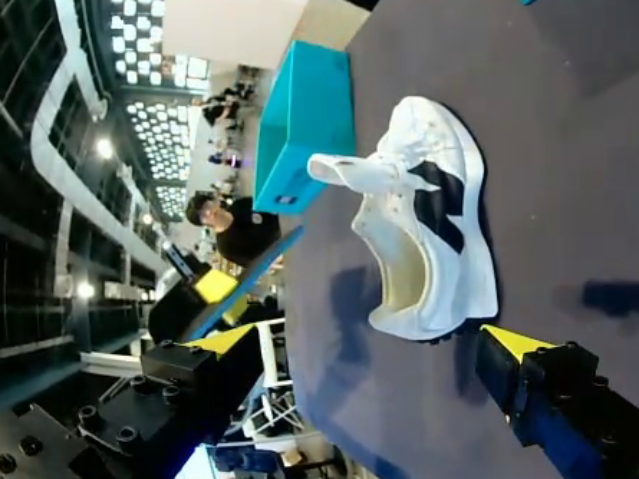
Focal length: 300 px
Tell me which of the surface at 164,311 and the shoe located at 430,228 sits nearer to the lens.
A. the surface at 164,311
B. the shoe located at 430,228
B. the shoe located at 430,228
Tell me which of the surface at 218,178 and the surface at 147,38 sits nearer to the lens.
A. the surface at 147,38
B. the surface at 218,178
A. the surface at 147,38
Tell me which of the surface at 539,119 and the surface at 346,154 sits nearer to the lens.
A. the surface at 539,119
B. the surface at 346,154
A. the surface at 539,119
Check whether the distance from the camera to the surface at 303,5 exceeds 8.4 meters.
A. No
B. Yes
A. No
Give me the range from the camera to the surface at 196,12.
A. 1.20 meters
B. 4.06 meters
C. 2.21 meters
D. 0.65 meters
B. 4.06 meters
